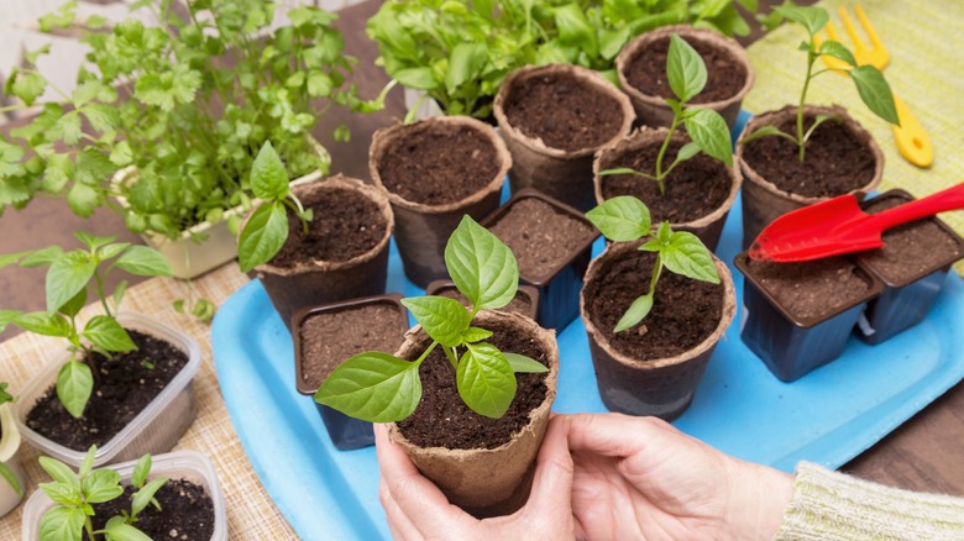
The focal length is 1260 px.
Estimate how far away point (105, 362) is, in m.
0.72
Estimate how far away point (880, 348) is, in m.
0.75
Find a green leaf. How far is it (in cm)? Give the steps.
Position in the image: (373, 388)
Endpoints: (318, 389), (420, 387)
Apparent size = √((420 - 318)² + (389 - 387)²) = 102 px
True size ≈ 4.3 cm
Distance = focal length · true size / apparent size = 1260 · 4.3 / 102 = 53.1 cm
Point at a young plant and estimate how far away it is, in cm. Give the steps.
Position in the image: (446, 330)
Endpoints: (362, 419), (515, 266)
Apparent size = √((515 - 362)² + (419 - 266)²) = 216 px
True size ≈ 9.2 cm
Distance = focal length · true size / apparent size = 1260 · 9.2 / 216 = 53.7 cm
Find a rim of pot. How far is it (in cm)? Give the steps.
Position in the image: (534, 414)
Endpoints: (389, 432), (555, 341)
Apparent size = √((555 - 389)² + (432 - 341)²) = 189 px
True size ≈ 8.9 cm
Distance = focal length · true size / apparent size = 1260 · 8.9 / 189 = 59.3 cm
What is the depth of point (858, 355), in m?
0.75
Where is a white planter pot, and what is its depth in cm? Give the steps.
Position in the image: (143, 424)
Endpoints: (25, 439), (193, 379)
Apparent size = √((193 - 25)² + (439 - 379)²) = 178 px
True size ≈ 10.1 cm
Distance = focal length · true size / apparent size = 1260 · 10.1 / 178 = 71.5 cm
